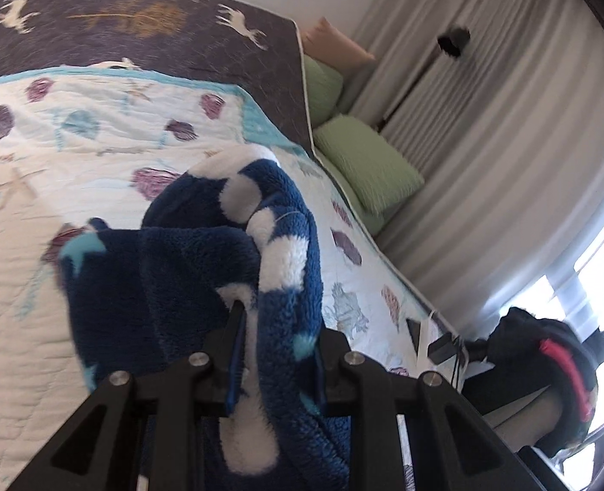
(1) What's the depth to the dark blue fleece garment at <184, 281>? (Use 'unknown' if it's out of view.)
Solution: 12.1 centimetres
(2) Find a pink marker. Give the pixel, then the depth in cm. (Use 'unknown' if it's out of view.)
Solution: unknown
